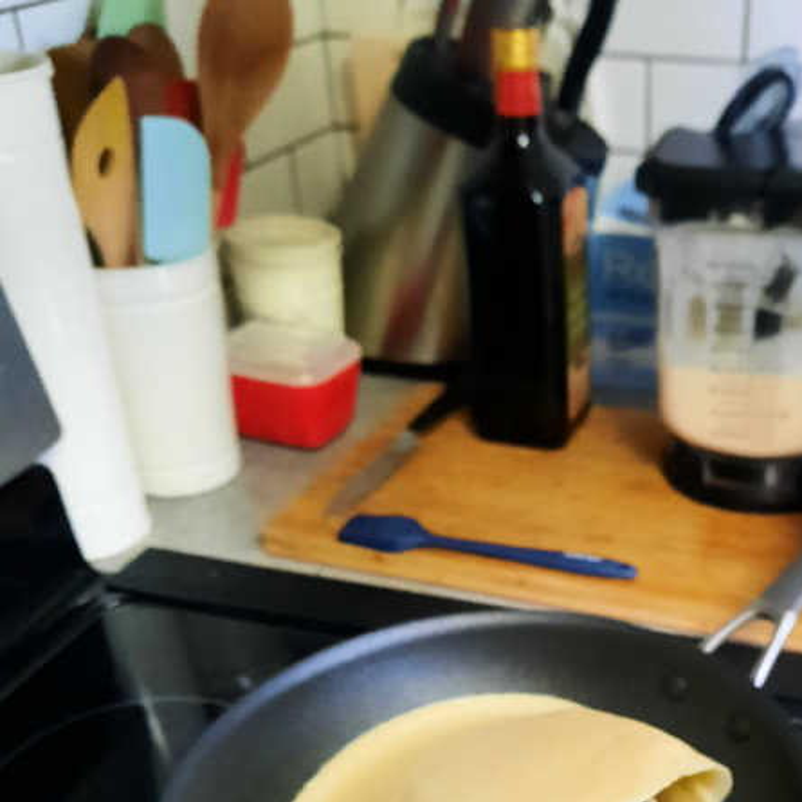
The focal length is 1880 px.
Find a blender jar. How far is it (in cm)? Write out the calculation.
Pixel: (774, 300)
Opposite edges: (748, 509), (799, 123)
Span in pixels = sqrt((799 - 748)^2 + (509 - 123)^2) = 389 px
Real span ≈ 23.7 cm
Depth = focal length * real span / span in pixels = 1880 * 23.7 / 389 = 114.5 cm
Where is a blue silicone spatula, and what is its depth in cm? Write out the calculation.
Pixel: (503, 552)
Opposite edges: (345, 527), (633, 574)
Span in pixels = sqrt((633 - 345)^2 + (574 - 527)^2) = 292 px
Real span ≈ 17.3 cm
Depth = focal length * real span / span in pixels = 1880 * 17.3 / 292 = 111.4 cm
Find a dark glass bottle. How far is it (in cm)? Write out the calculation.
Pixel: (525, 267)
Opposite edges: (518, 33), (532, 444)
Span in pixels = sqrt((532 - 518)^2 + (444 - 33)^2) = 411 px
Real span ≈ 25.9 cm
Depth = focal length * real span / span in pixels = 1880 * 25.9 / 411 = 118.5 cm
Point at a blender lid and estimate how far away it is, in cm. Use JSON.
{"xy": [781, 173], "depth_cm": 109.8}
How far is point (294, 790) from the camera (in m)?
0.949
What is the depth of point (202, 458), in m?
1.185
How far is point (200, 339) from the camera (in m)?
1.146
